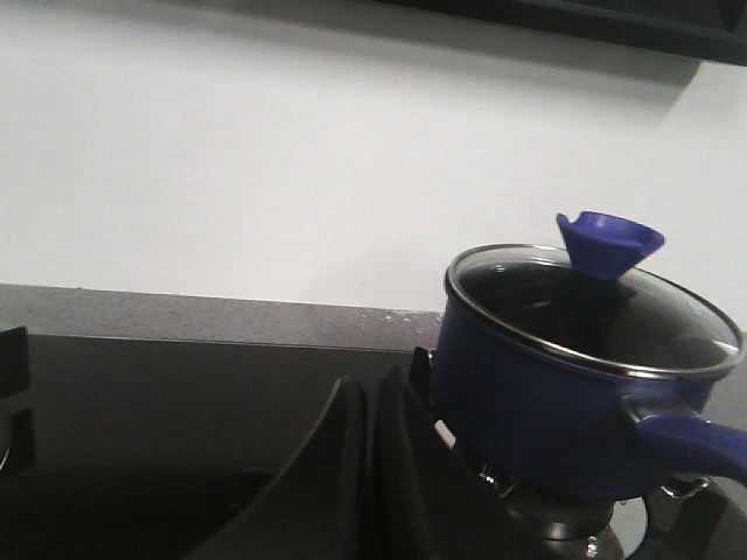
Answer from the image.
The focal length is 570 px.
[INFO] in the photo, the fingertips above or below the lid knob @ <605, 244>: below
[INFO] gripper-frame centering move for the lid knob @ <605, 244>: 4.9 in right and 1.2 in down
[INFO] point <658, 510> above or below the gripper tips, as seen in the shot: below
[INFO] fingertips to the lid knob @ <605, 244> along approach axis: 7.5 in
